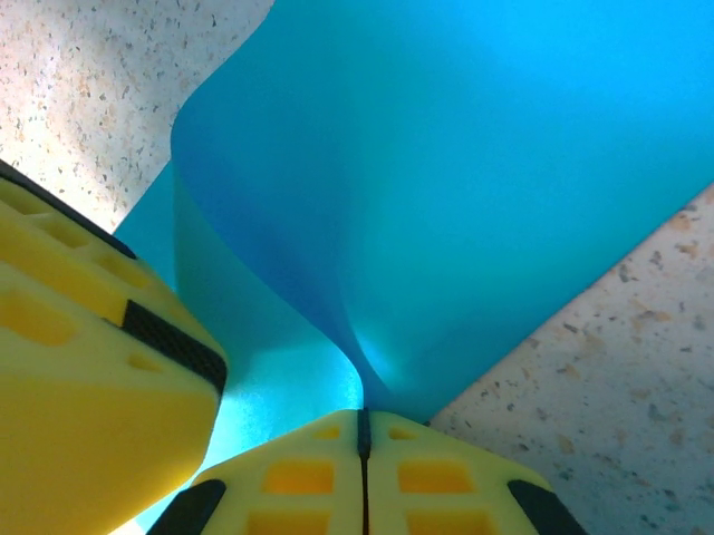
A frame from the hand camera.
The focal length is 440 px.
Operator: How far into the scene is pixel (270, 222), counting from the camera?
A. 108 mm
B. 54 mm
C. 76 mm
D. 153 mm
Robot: A
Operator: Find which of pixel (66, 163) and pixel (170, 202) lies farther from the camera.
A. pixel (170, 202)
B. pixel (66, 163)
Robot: B
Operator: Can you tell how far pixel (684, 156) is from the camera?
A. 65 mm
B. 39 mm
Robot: A
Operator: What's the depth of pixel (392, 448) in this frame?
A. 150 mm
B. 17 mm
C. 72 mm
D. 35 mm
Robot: C
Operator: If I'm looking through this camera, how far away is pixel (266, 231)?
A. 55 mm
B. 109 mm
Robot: B
